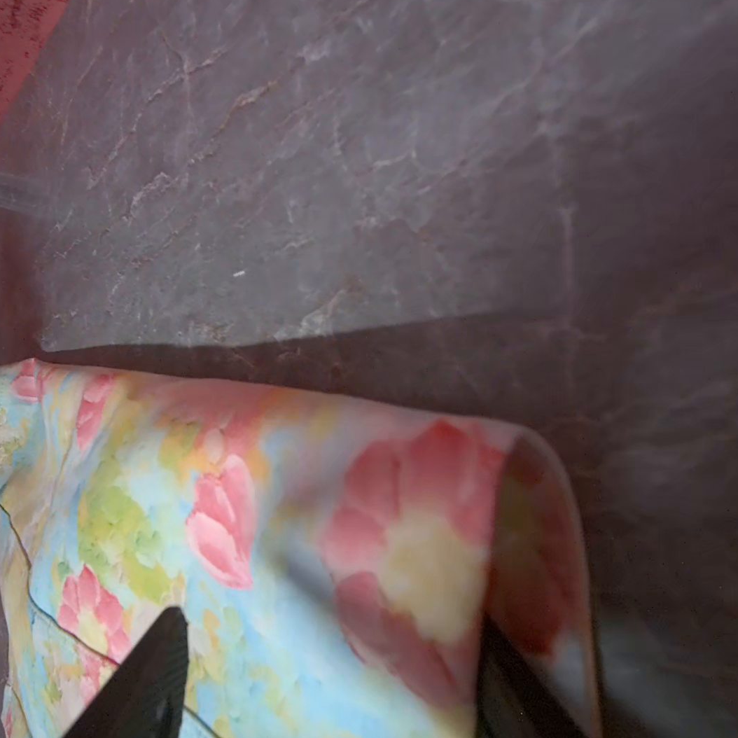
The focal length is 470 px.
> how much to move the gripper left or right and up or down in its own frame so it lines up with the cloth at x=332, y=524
0.003 m right, 0.020 m up.
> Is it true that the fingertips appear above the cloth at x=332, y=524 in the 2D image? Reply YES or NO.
NO.
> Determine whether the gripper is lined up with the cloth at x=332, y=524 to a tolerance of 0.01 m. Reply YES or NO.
NO.
